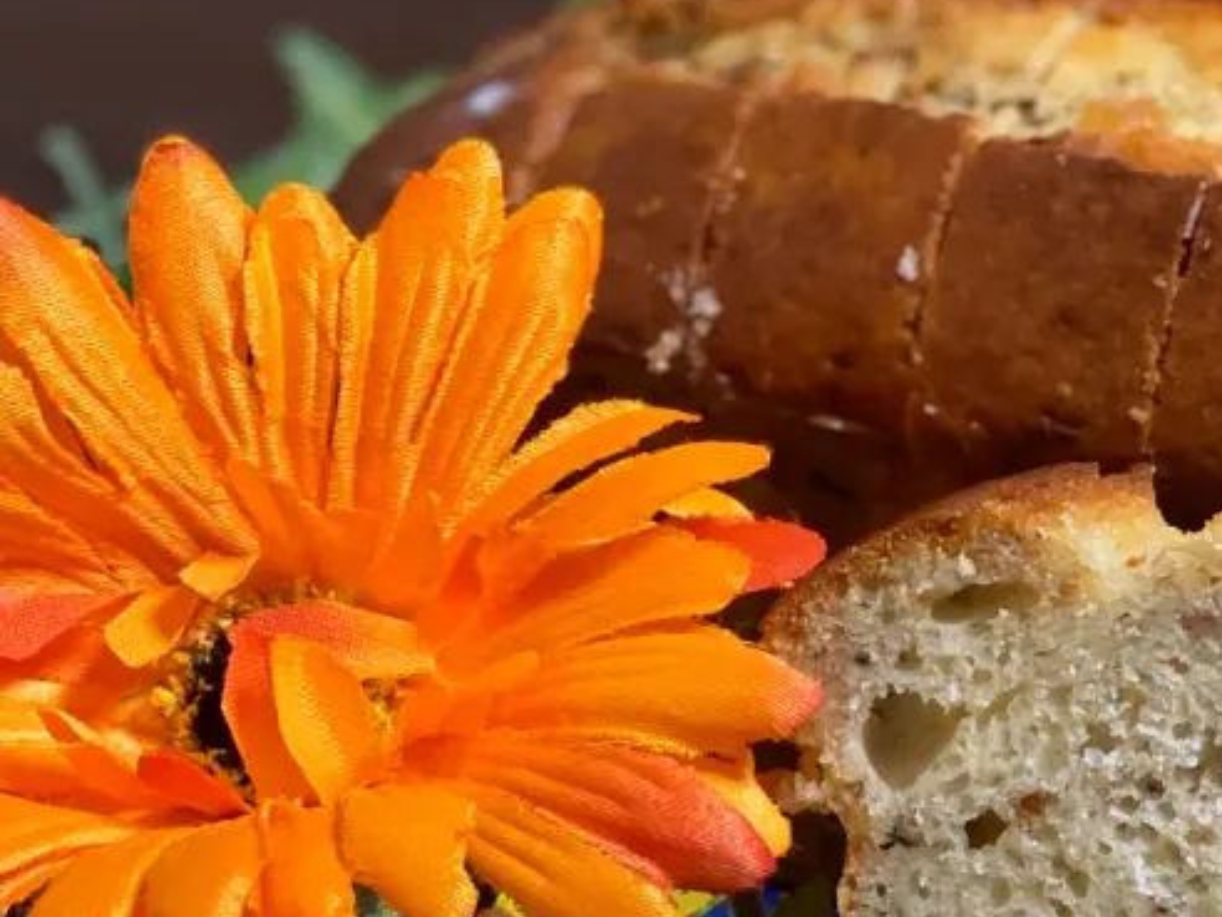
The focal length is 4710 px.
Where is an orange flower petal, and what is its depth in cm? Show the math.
Pixel: (408, 319)
Endpoints: (348, 505), (468, 142)
Apparent size = √((468 - 348)² + (505 - 142)²) = 382 px
Physical size ≈ 2.9 cm
Distance = focal length · physical size / apparent size = 4710 · 2.9 / 382 = 35.8 cm
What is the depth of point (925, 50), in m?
0.43
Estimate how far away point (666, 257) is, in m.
0.42
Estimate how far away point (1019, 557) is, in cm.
37.6
